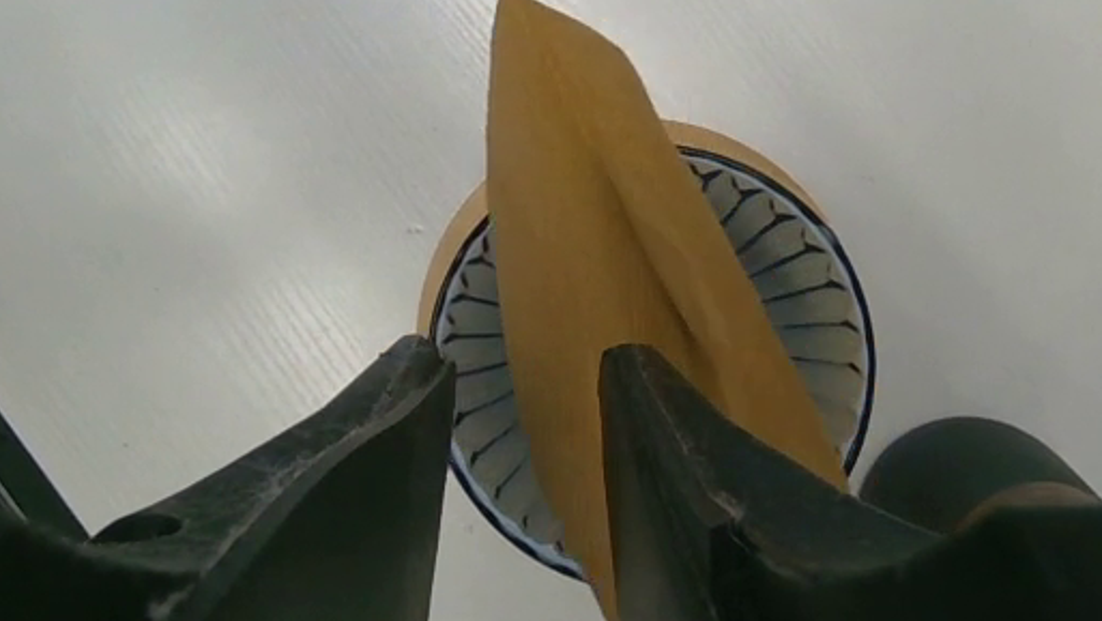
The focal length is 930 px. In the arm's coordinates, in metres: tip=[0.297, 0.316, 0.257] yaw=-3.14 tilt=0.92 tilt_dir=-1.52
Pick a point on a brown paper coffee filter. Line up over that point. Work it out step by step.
Brown paper coffee filter: pixel (619, 271)
Spot straight below the gripper: (568, 309)
Error right in the picture ≈ 0.015 m
Error up in the picture ≈ 0.013 m
Picture right, in the arm's axes = (cos(yaw), sin(yaw)) = (cos(-3.14), sin(-3.14)) = (-1.000, -0.002)
Picture up, in the arm's axes = (-sin(yaw), cos(yaw)) = (0.002, -1.000)
Move = error right · picture right + error up · picture up = 0.015 · (-1.000, -0.002) + 0.013 · (0.002, -1.000) = (-0.015, -0.013) m
New position = tip + move = (0.297, 0.316) + (-0.015, -0.013) = (0.282, 0.303) m
Length of the move = √((-0.015)² + (-0.013)²) = 0.01985 m
Lined up already (within 0.02 m)? 0.01985 < 0.02, so yes
